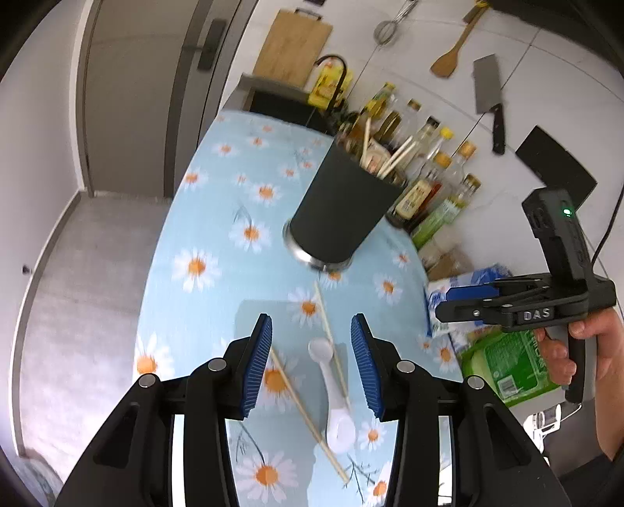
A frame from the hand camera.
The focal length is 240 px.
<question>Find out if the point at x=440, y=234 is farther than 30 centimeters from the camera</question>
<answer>yes</answer>
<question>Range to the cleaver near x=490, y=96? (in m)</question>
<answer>Roughly 0.335 meters.</answer>
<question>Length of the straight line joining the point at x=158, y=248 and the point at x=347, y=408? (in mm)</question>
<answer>Looks like 291 millimeters.</answer>
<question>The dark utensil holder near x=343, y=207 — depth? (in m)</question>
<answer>0.274 meters or so.</answer>
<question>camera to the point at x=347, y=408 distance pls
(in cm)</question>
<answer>The point at x=347, y=408 sits about 22.2 centimeters away.</answer>
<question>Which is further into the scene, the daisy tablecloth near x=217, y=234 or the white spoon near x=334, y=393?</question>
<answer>Probably the daisy tablecloth.</answer>
